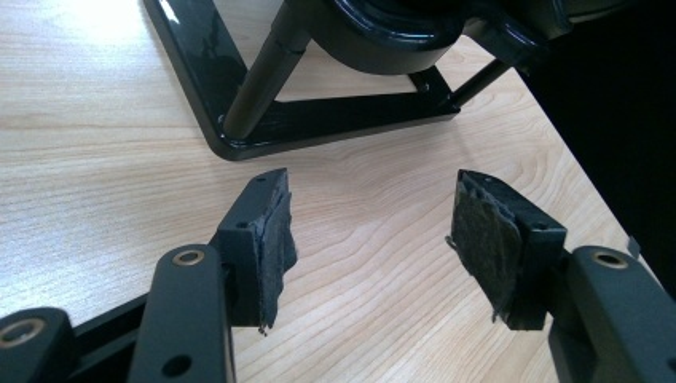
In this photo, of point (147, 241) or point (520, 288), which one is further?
point (147, 241)

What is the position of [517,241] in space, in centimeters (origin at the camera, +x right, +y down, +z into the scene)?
(3.8, 1.1, 7.3)

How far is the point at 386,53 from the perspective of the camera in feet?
0.44

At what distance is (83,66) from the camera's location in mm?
166

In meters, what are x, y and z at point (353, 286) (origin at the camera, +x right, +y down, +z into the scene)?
(0.008, 0.054, 0.196)

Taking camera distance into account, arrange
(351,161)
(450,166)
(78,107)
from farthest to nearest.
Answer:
(450,166) > (351,161) > (78,107)

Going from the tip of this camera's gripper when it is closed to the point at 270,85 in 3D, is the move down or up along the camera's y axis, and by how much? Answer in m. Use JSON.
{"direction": "up", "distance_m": 0.049}

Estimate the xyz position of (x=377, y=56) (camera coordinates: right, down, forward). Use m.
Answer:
(0.015, -0.052, 0.134)

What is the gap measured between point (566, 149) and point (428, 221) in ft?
1.35

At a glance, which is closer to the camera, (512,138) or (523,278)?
(523,278)

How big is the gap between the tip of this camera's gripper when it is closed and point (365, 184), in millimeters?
130

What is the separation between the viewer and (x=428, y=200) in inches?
10.73

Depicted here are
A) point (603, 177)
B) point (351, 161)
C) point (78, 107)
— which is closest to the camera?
point (78, 107)

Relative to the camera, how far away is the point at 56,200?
0.14 meters

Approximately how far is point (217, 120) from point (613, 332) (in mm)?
178

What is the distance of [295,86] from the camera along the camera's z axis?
0.805 ft

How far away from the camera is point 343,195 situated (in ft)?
0.74

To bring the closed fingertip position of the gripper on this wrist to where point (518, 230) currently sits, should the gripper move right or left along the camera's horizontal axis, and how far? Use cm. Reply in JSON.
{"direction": "right", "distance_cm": 2.8}

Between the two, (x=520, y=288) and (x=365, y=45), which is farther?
(x=365, y=45)

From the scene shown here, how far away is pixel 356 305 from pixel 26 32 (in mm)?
208

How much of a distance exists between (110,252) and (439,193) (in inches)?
9.07

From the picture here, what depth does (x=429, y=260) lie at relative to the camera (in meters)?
0.24

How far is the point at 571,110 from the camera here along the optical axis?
612 millimetres

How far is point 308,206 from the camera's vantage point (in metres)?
0.20

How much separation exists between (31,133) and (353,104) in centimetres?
18.5

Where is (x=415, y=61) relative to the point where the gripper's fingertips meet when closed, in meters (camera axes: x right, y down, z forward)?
(0.023, -0.057, 0.034)

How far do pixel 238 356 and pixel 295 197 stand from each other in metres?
0.09
